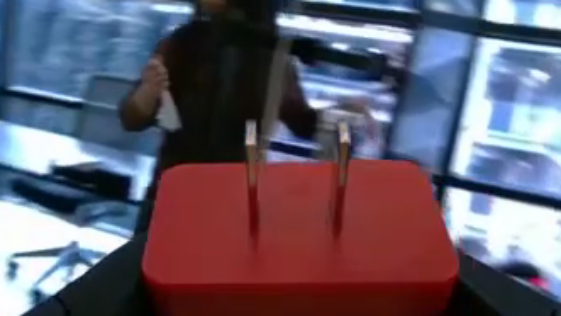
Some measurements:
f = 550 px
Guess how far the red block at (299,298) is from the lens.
81 mm.
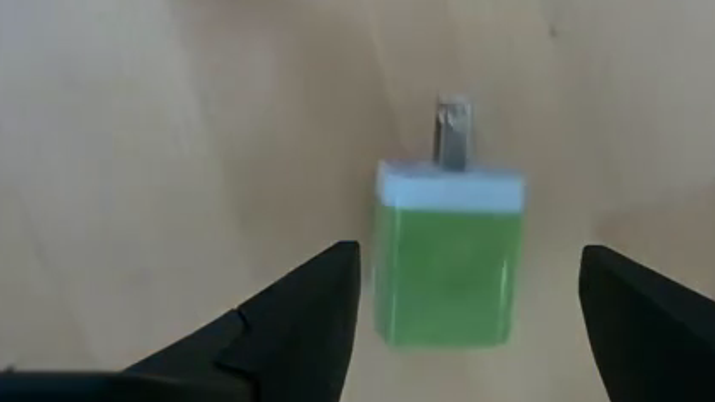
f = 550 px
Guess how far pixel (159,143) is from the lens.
144 mm.
